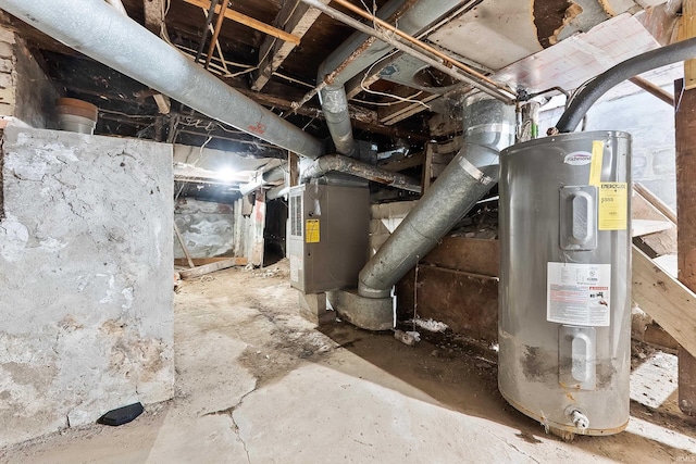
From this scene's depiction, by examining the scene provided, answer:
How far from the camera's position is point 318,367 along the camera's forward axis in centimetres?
209

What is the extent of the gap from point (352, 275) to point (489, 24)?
2.43m

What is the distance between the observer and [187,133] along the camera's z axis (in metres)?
3.37

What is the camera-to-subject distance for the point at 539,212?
1397mm

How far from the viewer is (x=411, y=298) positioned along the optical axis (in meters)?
3.06

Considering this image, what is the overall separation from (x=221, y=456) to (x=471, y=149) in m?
2.14

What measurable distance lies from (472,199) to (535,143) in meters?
0.65

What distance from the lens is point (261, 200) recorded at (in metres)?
6.28

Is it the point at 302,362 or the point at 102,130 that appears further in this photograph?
the point at 102,130

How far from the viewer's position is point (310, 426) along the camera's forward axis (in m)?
1.49

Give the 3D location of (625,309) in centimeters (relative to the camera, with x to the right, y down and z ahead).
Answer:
(129, 36, 135)

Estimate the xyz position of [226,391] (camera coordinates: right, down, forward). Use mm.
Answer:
(-751, 990, 1800)

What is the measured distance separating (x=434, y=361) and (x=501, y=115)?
5.86ft

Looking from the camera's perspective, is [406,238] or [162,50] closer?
[162,50]

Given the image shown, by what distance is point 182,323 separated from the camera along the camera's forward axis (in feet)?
9.92

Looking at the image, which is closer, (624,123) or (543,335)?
(543,335)

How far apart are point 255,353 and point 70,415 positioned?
1.08m

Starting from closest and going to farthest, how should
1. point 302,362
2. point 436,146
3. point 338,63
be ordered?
point 338,63 → point 302,362 → point 436,146

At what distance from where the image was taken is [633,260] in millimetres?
1563

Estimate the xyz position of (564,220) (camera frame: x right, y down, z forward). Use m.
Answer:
(0.99, -0.05, 1.33)

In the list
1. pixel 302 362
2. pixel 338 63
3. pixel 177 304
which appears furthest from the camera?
pixel 177 304

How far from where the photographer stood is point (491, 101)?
6.12ft

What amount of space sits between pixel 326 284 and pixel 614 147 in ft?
7.98
